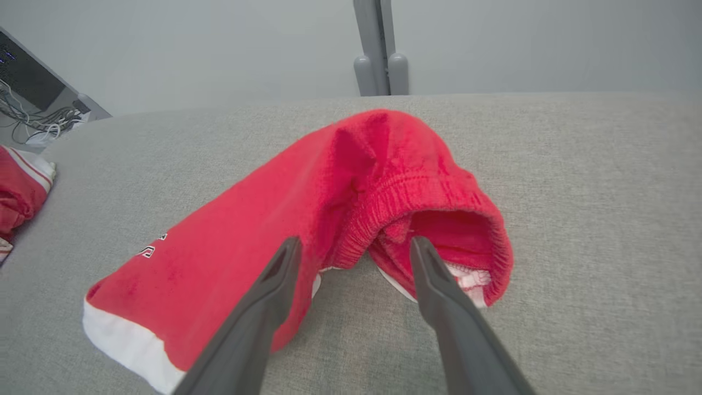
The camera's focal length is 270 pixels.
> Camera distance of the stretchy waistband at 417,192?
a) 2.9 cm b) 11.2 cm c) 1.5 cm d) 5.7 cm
b
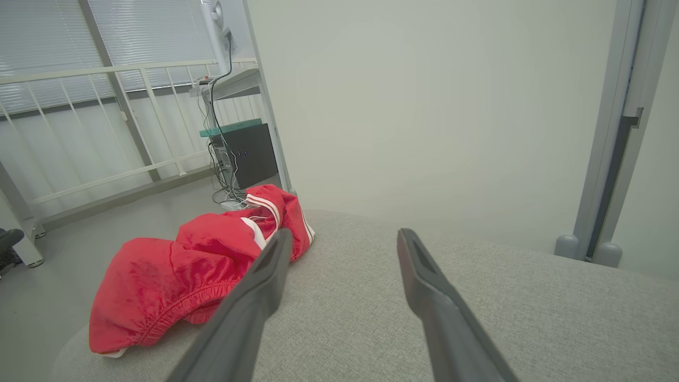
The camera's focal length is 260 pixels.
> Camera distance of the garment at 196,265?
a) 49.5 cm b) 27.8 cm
b
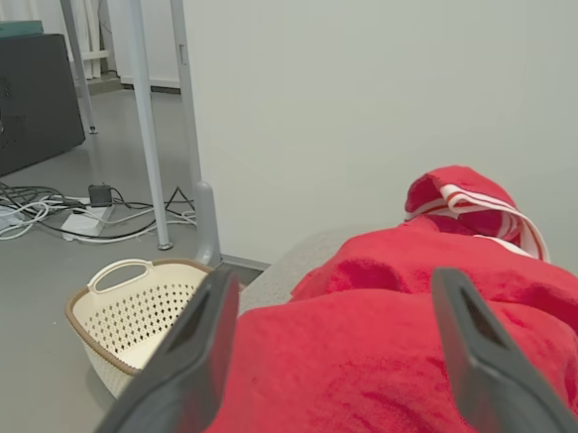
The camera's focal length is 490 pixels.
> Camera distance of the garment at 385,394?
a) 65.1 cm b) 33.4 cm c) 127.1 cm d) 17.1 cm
d
